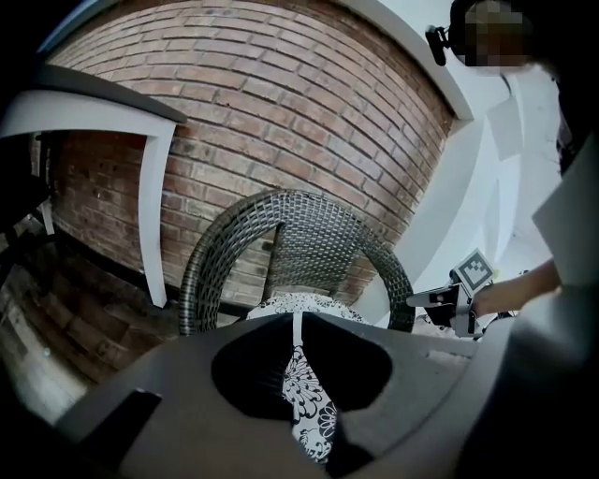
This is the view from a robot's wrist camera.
is the chair @ x=295, y=248 nearer to camera compared to the point at x=390, y=166
If something is missing from the image, reply "absent".
Answer: yes
Compute the depth of the point at x=257, y=268 in camera coordinates. [centimetres]
Answer: 54.8 cm
